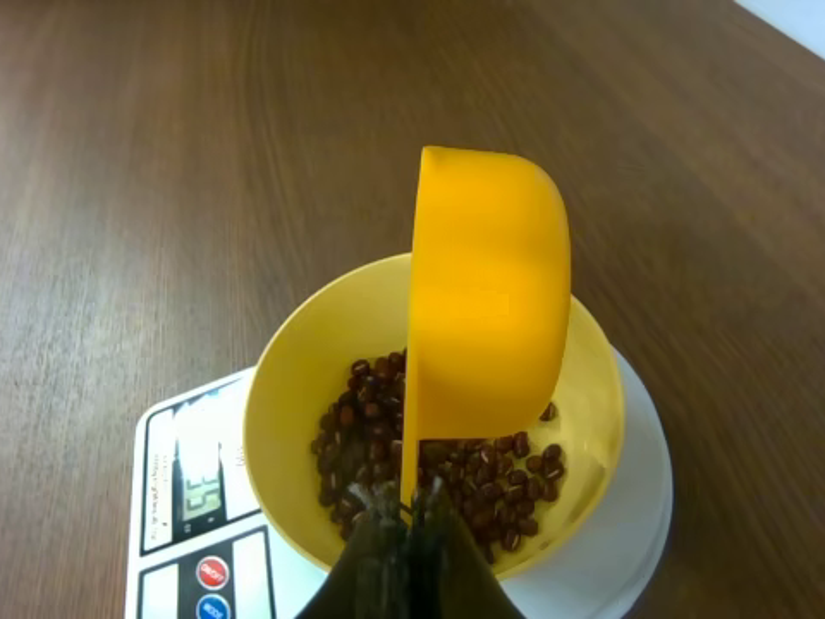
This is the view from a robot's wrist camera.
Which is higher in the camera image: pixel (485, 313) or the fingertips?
pixel (485, 313)
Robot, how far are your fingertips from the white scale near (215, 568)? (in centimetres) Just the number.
15.8
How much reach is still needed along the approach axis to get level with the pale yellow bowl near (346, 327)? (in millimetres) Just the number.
122
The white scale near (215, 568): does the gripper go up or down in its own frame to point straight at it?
down
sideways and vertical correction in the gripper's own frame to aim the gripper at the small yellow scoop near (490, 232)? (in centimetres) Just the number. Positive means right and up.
1.3, 4.2
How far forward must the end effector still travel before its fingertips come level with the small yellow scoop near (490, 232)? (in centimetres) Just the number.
2.5
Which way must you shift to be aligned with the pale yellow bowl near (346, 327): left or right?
left
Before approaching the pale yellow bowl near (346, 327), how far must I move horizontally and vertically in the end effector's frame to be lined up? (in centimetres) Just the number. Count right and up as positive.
-2.9, -2.6
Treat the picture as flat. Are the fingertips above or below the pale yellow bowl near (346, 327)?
below
